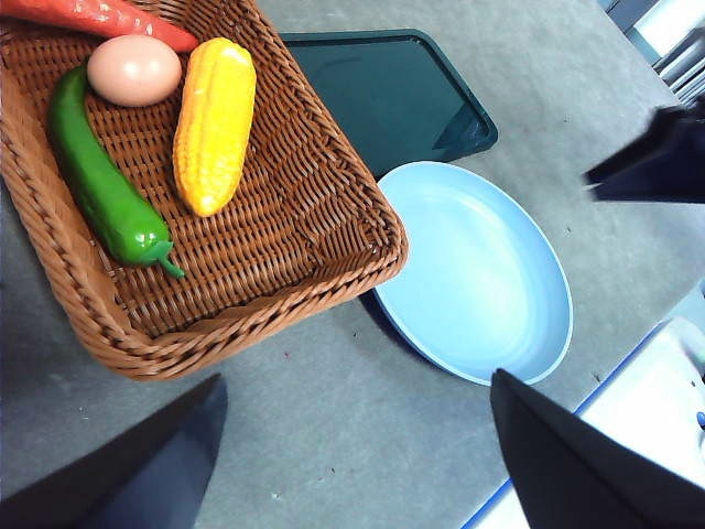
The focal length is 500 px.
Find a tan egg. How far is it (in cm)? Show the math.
Position in the image: (136, 68)
Opposite edges: (134, 35), (134, 106)
Apparent span = 106 - 35 = 71 px
Real span ≈ 4.3 cm
Depth = focal length · real span / apparent span = 500 · 4.3 / 71 = 30.3 cm
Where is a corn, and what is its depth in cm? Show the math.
Position in the image: (215, 122)
Opposite edges: (179, 121), (249, 134)
Apparent span = √((249 - 179)² + (134 - 121)²) = 71 px
Real span ≈ 4.3 cm
Depth = focal length · real span / apparent span = 500 · 4.3 / 71 = 30.3 cm
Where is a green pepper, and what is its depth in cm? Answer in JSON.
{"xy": [105, 182], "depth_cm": 27.5}
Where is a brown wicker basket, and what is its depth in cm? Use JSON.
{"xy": [321, 236], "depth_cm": 35.2}
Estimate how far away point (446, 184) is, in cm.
44.9
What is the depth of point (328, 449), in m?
0.301
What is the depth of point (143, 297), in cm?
28.7
